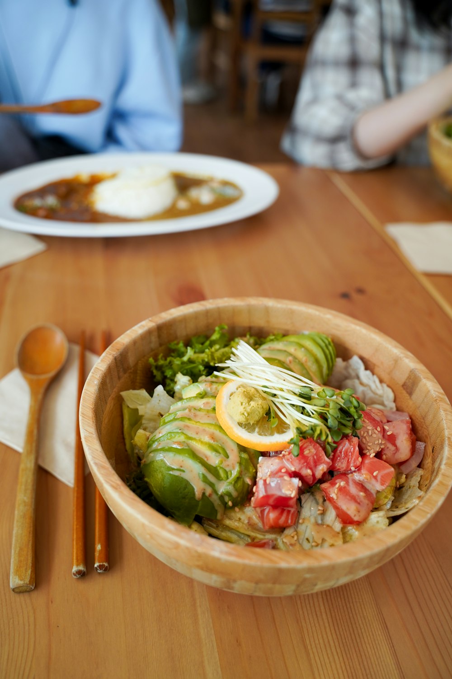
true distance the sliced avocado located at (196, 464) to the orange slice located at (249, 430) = 0.04 meters
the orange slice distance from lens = 0.36 meters
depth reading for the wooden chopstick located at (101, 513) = 0.39 meters
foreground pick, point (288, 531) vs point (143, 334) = Point (288, 531)
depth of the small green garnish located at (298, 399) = 0.37 meters
